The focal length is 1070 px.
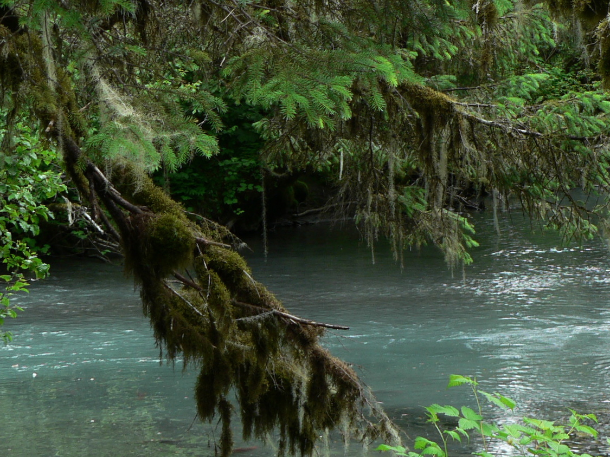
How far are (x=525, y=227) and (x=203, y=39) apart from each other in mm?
23651

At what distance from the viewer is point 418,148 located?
22.9 ft

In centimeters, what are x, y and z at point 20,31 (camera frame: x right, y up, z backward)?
(-131, 91, -501)

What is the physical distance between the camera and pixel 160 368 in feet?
48.4

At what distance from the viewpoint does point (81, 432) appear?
1230cm

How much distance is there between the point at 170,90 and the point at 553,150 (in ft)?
10.4

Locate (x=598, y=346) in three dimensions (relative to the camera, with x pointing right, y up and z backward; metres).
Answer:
(4.34, -1.75, -15.81)

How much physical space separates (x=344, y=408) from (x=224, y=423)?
0.67 m

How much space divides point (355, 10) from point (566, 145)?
2.68m

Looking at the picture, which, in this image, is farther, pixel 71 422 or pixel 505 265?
pixel 505 265

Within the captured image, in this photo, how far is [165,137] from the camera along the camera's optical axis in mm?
4788

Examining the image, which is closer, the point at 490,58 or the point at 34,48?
the point at 34,48

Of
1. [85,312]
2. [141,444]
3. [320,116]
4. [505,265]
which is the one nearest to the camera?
[320,116]

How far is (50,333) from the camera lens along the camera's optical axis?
18.0 m

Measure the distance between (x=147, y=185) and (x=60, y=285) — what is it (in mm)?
18309

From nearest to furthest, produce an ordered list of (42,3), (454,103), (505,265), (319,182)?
(42,3) → (454,103) → (505,265) → (319,182)

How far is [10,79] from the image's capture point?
4833 millimetres

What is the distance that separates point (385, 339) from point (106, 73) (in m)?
12.2

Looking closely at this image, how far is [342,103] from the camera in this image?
15.7 ft

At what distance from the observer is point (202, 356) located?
5322mm

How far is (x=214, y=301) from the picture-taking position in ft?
17.6

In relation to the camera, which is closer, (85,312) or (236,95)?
(236,95)

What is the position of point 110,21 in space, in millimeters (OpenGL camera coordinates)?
(-1151, 1226, -6433)
